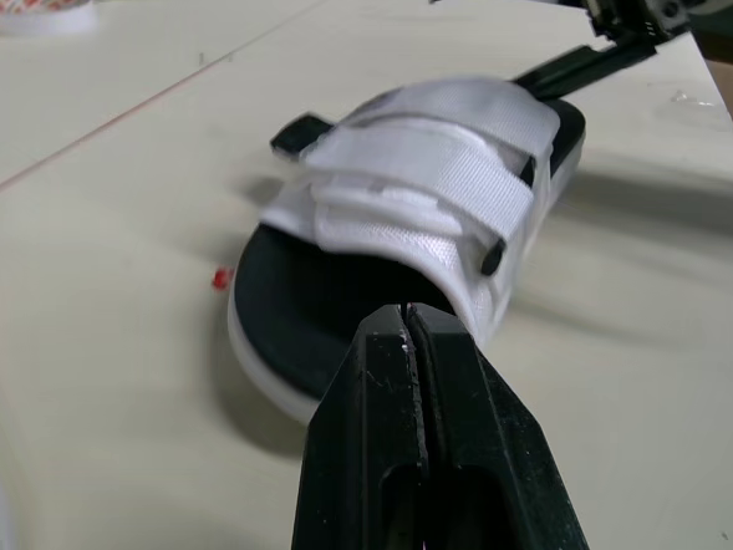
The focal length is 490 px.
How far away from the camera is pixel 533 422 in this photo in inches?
2.54

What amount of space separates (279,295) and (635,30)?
0.598 ft

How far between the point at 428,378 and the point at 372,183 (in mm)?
107

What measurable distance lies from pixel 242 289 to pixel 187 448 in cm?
5.5

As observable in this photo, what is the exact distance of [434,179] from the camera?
158 mm

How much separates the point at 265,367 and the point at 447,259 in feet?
0.214

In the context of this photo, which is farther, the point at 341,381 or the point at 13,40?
the point at 13,40

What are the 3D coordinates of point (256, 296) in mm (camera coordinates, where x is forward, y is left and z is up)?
(167, 37, -8)

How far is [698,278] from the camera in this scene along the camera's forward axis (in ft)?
0.732

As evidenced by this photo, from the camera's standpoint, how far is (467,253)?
0.153 meters

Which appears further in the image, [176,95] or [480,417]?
[176,95]

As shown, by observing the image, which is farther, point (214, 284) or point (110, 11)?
point (110, 11)

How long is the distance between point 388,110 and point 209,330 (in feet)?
0.348

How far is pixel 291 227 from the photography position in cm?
18.1

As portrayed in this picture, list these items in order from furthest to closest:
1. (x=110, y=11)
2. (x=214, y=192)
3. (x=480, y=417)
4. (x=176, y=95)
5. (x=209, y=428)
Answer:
1. (x=110, y=11)
2. (x=176, y=95)
3. (x=214, y=192)
4. (x=209, y=428)
5. (x=480, y=417)

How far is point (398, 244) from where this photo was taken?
0.149m

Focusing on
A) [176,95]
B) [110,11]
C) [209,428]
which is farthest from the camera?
[110,11]

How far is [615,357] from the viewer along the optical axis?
0.592 feet

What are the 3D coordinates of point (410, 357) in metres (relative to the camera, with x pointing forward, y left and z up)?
(0.072, -0.006, -0.012)

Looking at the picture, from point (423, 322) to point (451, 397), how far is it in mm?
15

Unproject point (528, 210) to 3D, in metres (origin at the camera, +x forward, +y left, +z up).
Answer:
(0.164, -0.054, 0.021)

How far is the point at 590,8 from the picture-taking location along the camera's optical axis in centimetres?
20.7

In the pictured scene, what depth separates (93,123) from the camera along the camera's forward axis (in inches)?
11.17
